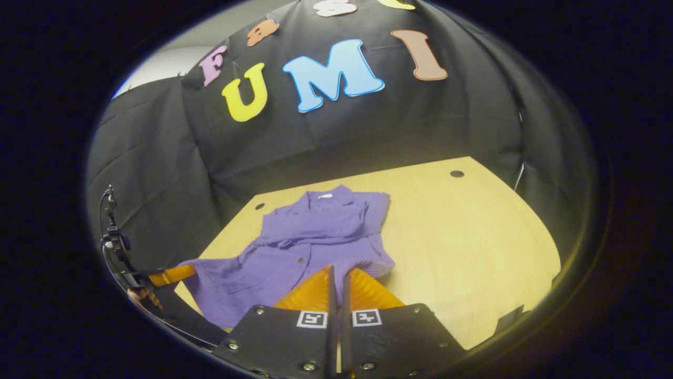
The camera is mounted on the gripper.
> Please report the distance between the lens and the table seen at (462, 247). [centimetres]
The table seen at (462, 247) sits about 25 centimetres away.
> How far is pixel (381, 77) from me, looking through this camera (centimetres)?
44 centimetres from the camera.
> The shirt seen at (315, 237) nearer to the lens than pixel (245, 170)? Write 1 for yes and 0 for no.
1
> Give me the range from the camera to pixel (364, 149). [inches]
Its depth is about 25 inches.
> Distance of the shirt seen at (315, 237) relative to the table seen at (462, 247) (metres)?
It comes to 0.33 metres.
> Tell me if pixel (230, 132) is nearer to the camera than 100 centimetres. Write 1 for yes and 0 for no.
1
